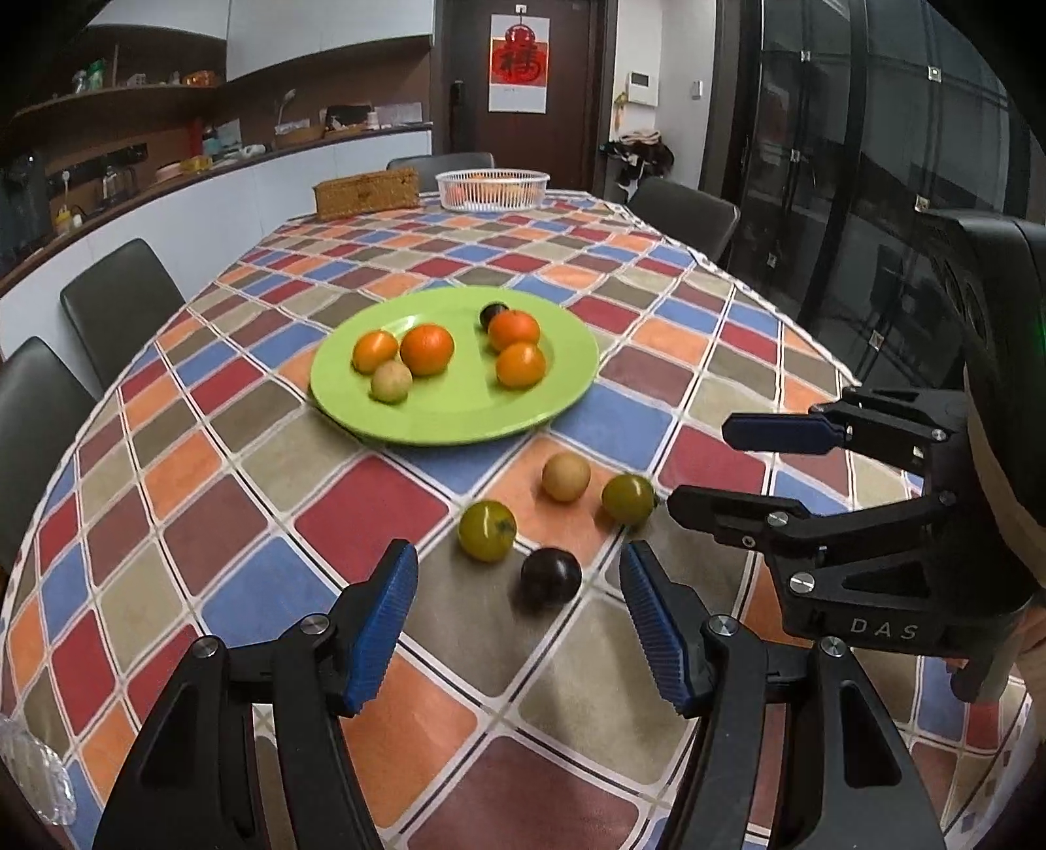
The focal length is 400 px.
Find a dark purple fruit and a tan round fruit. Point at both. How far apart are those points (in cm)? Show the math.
Dark purple fruit: pixel (550, 573), depth ≈ 16.3 cm
Tan round fruit: pixel (568, 473), depth ≈ 20.5 cm
Difference in the image plane ≈ 4.1 cm
Depth difference = 20.5 - 16.3 = 4.2 cm
Total distance = √(difference in the image plane² + depth difference²) = √(4.1² + 4.2²) = 5.9 cm
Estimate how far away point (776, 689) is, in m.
0.059
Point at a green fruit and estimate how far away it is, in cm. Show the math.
Position in the image: (484, 529)
Edges: (477, 559), (496, 501)
Apparent size = √((496 - 477)² + (559 - 501)²) = 61 px
Physical size ≈ 2.8 cm
Depth = focal length · physical size / apparent size = 400 · 2.8 / 61 = 18.4 cm
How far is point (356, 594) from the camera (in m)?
0.088
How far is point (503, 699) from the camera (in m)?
0.141
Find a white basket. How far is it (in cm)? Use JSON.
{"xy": [477, 190], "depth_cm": 73.1}
